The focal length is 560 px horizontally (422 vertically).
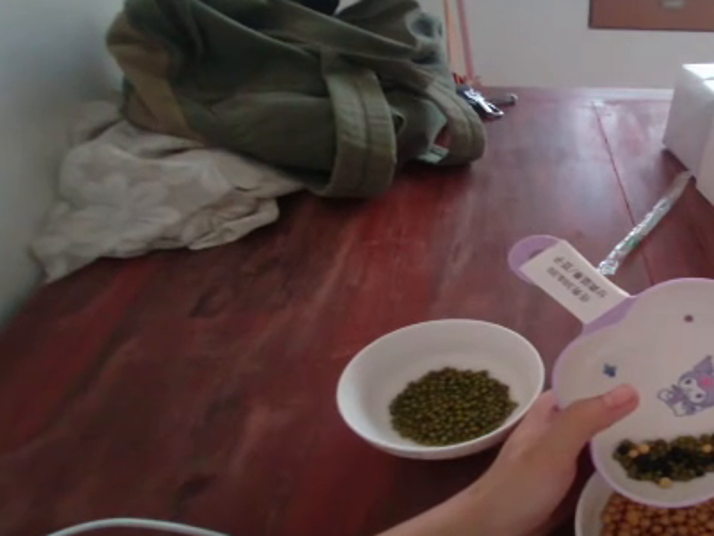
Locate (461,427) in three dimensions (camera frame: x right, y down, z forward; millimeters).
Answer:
(59, 133, 355)

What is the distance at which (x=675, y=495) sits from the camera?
23.2cm

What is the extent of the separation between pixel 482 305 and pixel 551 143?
0.346 metres

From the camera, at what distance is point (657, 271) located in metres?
0.447

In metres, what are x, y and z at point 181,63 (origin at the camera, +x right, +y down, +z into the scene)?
(-0.137, -0.237, 0.630)

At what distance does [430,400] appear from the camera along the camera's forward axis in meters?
0.381

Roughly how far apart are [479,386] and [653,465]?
0.146m

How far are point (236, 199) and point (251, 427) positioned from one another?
0.286 metres

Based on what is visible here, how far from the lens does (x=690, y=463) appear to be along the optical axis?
24.4 centimetres

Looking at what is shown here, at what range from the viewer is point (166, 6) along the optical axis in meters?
0.617

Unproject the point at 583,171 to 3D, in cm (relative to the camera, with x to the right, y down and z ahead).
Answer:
(23.8, -14.9, 60.9)

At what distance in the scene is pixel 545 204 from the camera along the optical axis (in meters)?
0.564

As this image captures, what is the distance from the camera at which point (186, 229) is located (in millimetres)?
593

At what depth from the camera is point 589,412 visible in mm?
230

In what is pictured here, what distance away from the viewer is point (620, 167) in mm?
605

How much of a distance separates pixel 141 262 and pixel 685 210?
1.619 feet
